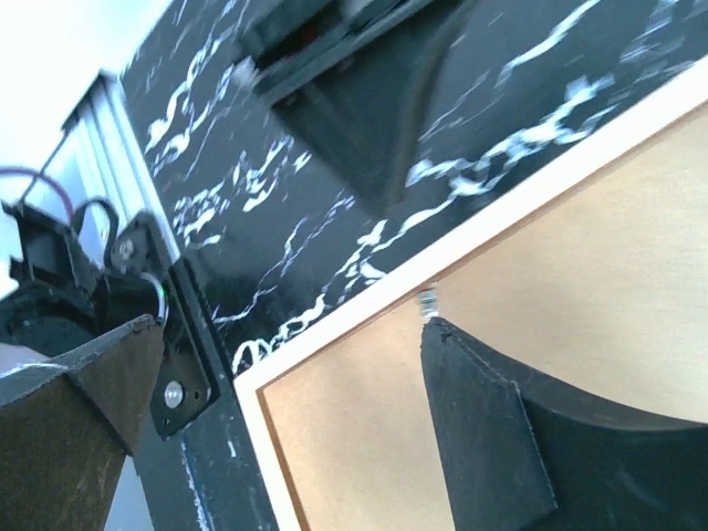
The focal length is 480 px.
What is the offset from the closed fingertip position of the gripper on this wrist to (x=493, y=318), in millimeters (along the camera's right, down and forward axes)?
(90, 7, 97)

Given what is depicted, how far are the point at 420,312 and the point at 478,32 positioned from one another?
170 millimetres

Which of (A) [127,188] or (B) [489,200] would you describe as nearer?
(B) [489,200]

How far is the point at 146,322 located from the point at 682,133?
0.232m

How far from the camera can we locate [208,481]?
0.336 m

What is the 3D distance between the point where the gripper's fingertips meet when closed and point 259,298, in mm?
200

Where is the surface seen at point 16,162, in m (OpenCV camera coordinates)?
(-0.408, -0.125, 0.543)

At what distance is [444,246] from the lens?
0.839ft

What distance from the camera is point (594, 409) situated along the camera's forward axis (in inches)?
3.05

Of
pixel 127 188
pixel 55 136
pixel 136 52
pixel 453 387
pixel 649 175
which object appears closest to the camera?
pixel 453 387

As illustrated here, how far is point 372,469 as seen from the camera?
0.857 ft

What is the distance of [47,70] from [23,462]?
1.802 ft

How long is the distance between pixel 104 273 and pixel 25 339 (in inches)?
2.89

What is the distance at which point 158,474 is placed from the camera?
1.184 ft

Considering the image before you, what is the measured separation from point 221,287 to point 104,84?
12.94 inches

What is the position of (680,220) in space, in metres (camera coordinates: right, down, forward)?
(0.138, -0.019, 0.214)

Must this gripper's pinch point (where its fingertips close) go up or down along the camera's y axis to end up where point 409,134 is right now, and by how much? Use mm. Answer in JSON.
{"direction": "up", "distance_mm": 72}

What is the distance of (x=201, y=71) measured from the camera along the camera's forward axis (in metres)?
0.428

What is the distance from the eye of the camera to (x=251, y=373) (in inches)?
12.17

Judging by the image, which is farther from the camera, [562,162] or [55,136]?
[55,136]

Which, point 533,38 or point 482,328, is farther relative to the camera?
point 533,38

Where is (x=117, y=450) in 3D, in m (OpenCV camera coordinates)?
(-0.057, 0.045, 0.110)

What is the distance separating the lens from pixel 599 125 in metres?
0.247

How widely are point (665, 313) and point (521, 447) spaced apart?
164 mm

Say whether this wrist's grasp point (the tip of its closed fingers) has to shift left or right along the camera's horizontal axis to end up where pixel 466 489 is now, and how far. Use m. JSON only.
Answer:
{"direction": "right", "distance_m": 0.046}

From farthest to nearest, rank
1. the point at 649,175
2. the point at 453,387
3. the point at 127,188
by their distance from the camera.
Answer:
the point at 127,188 → the point at 649,175 → the point at 453,387

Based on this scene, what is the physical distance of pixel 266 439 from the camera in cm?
29.1
